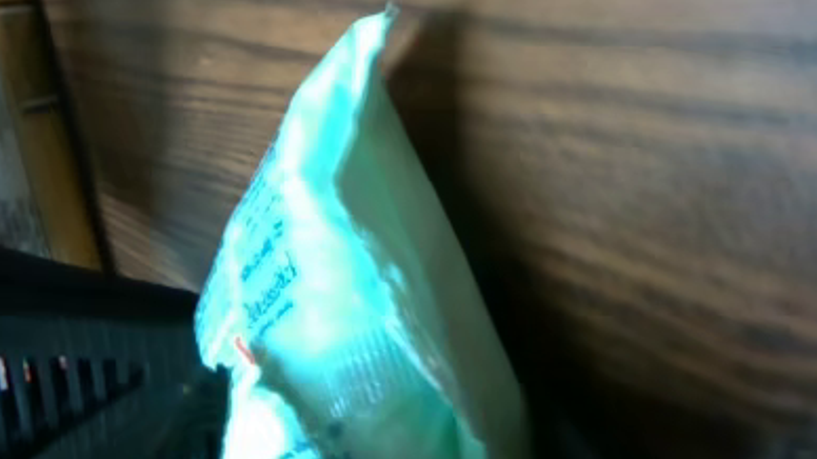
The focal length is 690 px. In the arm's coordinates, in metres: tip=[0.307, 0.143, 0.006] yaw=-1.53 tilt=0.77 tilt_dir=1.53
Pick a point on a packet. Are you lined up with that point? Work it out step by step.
Packet: at (377, 441)
Where the gripper would land, going straight down: (378, 403)
Gap right in the picture ≈ 0.010 m
Gap up in the picture ≈ 0.008 m (as if seen from straight overhead; perspective puts the point's pixel below the landing spot)
Picture right, in the arm's axes = (cos(yaw), sin(yaw)) = (cos(-1.53), sin(-1.53)) = (0.041, -0.999)
Picture up, in the arm's axes = (-sin(yaw), cos(yaw)) = (0.999, 0.041)
Move = gap right · picture right + gap up · picture up = 0.010 · (0.041, -0.999) + 0.008 · (0.999, 0.041) = (0.008, -0.010) m
Target = tip + move = (0.307, 0.143) + (0.008, -0.010) = (0.315, 0.133) m
Length of the move = √(0.008² + (-0.010)²) = 0.013 m
Lined up (within 0.02 m)? 0.013 < 0.02, so yes
